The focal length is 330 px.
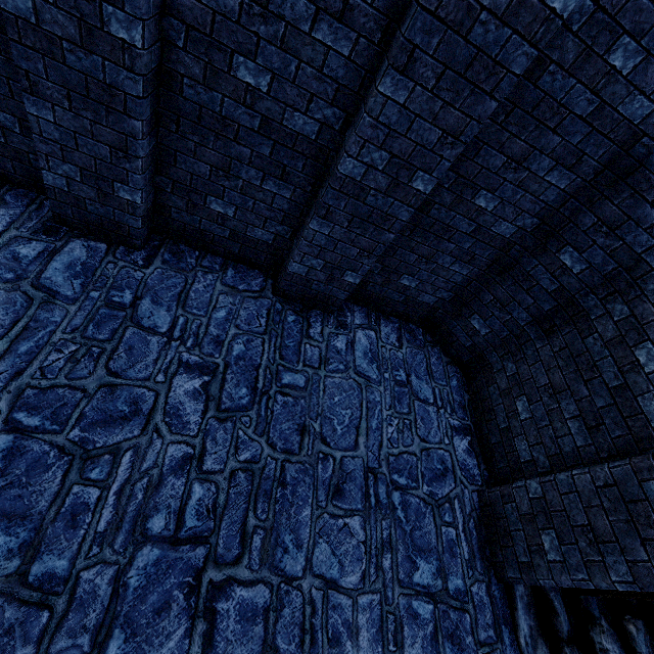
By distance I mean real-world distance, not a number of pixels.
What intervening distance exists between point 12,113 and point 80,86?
48.3 inches

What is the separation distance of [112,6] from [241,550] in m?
4.45

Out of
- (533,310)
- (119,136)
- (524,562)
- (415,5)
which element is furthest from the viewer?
(533,310)

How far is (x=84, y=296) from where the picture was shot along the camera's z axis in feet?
11.8

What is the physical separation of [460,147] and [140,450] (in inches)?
161

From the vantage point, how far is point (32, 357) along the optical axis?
3.08m

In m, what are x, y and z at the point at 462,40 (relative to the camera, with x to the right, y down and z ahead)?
(1.01, -2.13, 2.43)

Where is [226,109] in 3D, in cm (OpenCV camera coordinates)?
(-99, -213, 320)

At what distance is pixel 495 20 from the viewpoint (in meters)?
2.34

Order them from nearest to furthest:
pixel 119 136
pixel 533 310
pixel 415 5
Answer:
pixel 415 5
pixel 119 136
pixel 533 310

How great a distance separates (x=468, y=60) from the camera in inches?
99.4

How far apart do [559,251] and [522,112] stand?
181cm

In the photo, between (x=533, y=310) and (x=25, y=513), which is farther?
(x=533, y=310)

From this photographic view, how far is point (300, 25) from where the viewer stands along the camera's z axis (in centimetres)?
268

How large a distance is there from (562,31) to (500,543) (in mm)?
5172

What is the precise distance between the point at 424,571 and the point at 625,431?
258 cm

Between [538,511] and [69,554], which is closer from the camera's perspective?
[69,554]

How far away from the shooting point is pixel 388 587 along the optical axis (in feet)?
11.0

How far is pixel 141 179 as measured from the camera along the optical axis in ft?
11.3

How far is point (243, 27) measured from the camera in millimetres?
2709

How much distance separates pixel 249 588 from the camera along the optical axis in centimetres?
286

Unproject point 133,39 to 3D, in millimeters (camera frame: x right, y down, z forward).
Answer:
(-1482, -2201, 2502)
